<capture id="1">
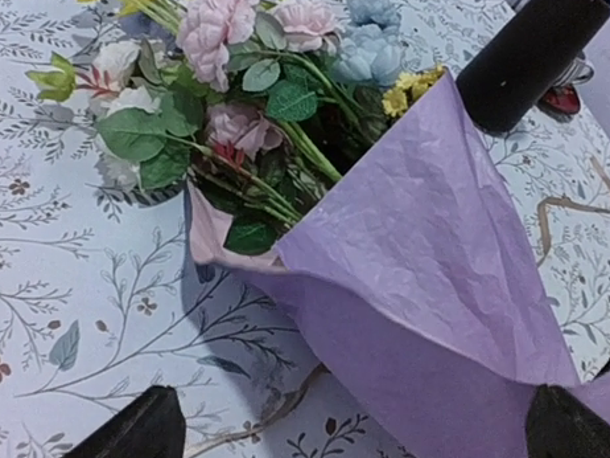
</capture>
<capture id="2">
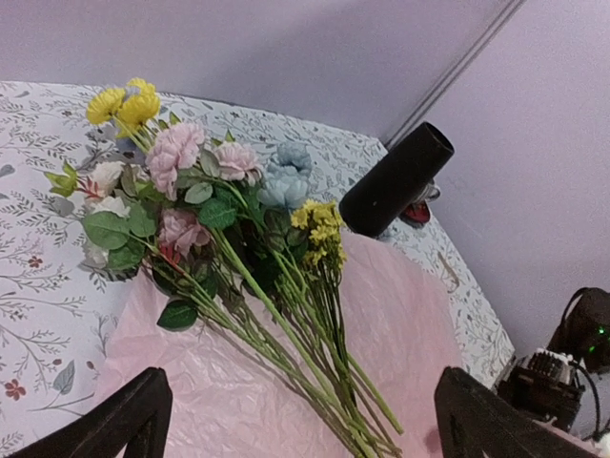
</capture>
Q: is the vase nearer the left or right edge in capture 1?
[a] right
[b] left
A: a
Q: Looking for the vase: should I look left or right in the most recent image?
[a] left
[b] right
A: b
